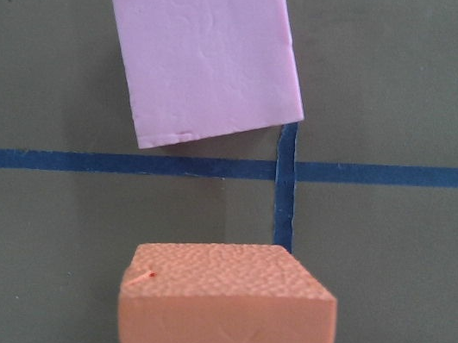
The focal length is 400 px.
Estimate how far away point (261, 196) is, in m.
0.179
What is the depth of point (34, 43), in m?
0.182
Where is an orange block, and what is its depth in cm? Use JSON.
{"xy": [229, 302], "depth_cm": 8.9}
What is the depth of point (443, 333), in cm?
17.8
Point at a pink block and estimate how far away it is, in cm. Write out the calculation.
Pixel: (205, 46)
Edges: (123, 62), (291, 33)
Size in the image = √((291 − 123)² + (62 − 33)²) = 170 px
Real size ≈ 5.4 cm
Depth = focal length × real size / size in the image = 400 × 5.4 / 170 = 12.7 cm
